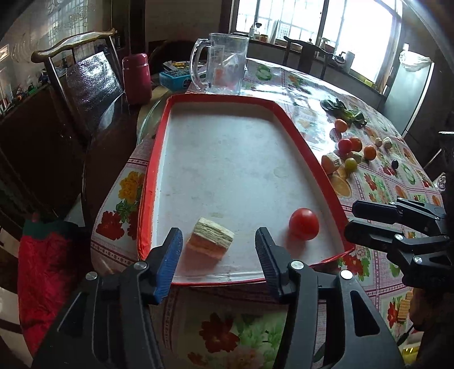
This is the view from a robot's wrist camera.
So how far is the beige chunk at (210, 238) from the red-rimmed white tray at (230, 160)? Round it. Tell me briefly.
Estimated: 5 inches.

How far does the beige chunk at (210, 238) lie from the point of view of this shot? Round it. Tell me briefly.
About 5 inches.

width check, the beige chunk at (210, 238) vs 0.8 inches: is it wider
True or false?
True

